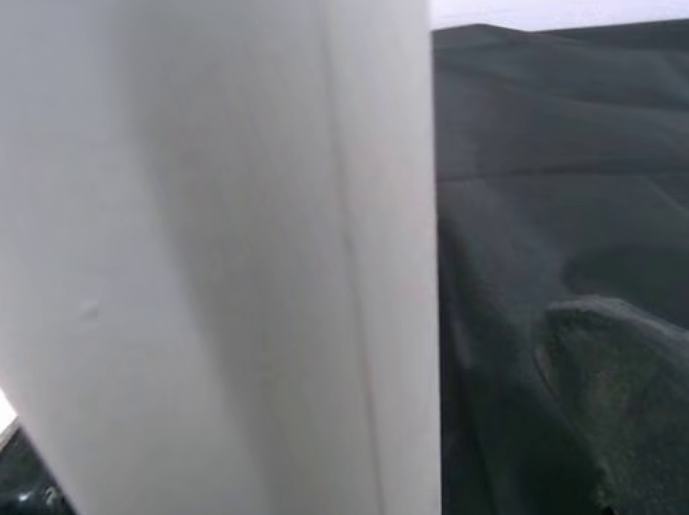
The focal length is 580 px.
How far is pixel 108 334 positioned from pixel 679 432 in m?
0.074

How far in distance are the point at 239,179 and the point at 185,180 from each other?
0.010 metres

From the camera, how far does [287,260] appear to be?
0.229ft

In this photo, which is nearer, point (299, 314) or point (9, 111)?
point (9, 111)

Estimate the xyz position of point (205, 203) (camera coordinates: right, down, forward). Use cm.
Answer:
(-1.9, -0.7, 7.8)

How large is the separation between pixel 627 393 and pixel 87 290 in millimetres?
75

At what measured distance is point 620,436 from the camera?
0.077 metres

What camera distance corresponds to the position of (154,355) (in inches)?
2.95

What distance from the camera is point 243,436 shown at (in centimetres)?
6.1

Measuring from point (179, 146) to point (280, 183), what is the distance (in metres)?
0.017

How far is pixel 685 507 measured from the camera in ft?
0.218

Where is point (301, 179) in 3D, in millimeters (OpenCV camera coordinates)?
(-6, -11, 82)

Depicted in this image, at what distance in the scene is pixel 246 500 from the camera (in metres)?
0.061

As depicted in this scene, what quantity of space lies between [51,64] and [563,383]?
0.263 ft

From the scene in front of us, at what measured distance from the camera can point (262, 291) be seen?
0.248ft

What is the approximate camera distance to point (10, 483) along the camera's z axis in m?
0.065

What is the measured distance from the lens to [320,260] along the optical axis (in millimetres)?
81

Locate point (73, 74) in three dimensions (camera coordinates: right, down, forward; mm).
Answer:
(-23, -15, 48)

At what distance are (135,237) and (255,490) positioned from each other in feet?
0.125

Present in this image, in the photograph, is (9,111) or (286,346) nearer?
(9,111)

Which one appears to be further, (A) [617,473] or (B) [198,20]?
(A) [617,473]
